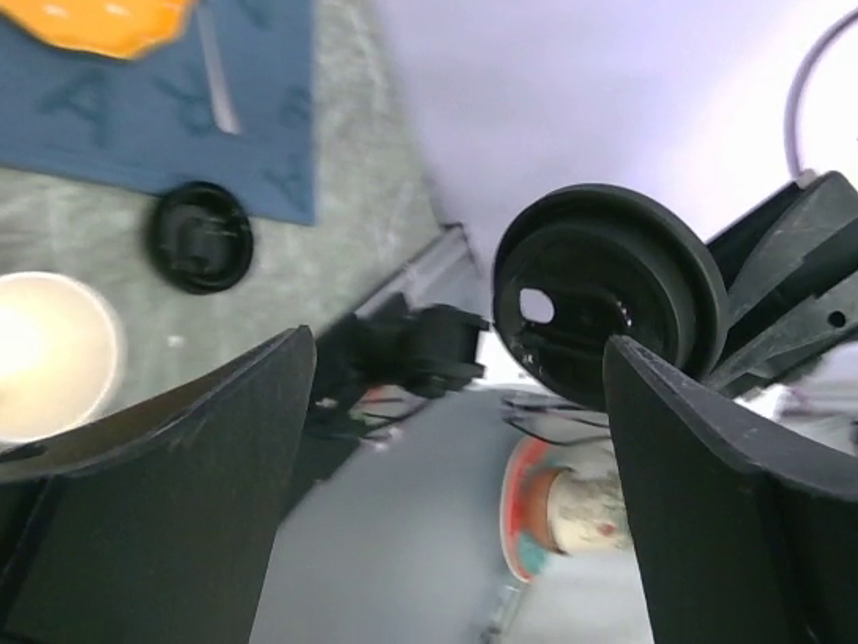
the black lid at (201,242) fingertip range: 41.0 centimeters.
